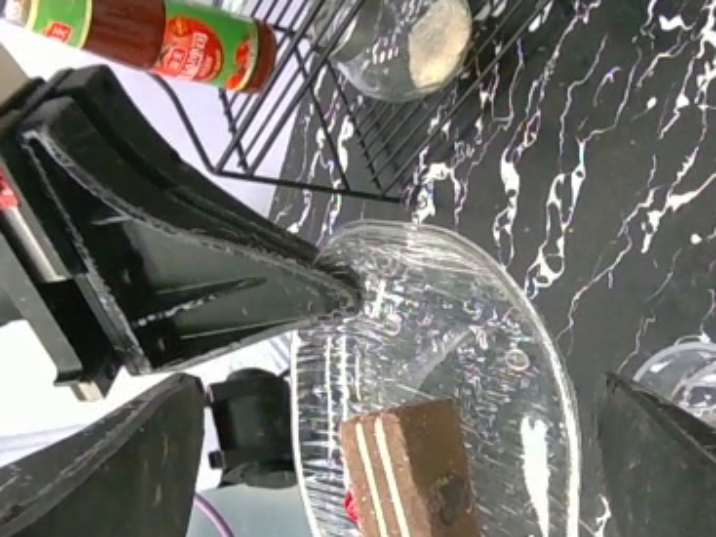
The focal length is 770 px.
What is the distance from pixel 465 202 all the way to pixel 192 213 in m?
0.36

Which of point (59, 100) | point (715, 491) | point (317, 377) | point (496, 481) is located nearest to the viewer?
point (715, 491)

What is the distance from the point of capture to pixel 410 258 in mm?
249

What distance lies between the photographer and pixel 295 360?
0.972 ft

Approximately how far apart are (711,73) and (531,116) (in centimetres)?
13.7

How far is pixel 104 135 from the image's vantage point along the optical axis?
0.26 metres

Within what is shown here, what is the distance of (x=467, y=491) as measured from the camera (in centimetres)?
23.2

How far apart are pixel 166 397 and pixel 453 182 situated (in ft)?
1.62

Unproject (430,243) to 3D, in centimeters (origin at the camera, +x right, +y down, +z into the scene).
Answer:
(2.3, -0.8, 23.5)

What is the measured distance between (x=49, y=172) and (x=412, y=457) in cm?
14.1

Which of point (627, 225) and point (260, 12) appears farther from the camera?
point (260, 12)

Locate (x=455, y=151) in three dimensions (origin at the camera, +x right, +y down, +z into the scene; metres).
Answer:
(0.078, -0.092, 0.603)

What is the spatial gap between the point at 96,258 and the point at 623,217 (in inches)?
13.10

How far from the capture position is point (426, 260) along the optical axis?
0.24 metres

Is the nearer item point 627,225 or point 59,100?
point 59,100

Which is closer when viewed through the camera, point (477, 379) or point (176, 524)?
point (176, 524)

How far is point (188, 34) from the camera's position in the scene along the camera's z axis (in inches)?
20.12

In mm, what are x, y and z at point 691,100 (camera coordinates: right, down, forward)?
(196, -98, 436)

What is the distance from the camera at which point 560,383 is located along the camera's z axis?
19.2cm

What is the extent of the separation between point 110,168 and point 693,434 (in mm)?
201

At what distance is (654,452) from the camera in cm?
10.9

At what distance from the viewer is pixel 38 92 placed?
25.4cm

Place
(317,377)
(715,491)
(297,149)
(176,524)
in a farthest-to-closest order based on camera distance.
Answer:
(297,149)
(317,377)
(176,524)
(715,491)
